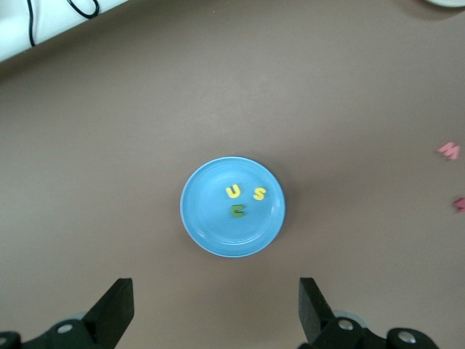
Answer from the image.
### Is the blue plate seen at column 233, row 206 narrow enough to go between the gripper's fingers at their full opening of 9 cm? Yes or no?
no

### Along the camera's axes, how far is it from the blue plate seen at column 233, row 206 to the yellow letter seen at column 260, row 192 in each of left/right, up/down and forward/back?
5.2 cm to the right / 2.9 cm up / 0.7 cm back

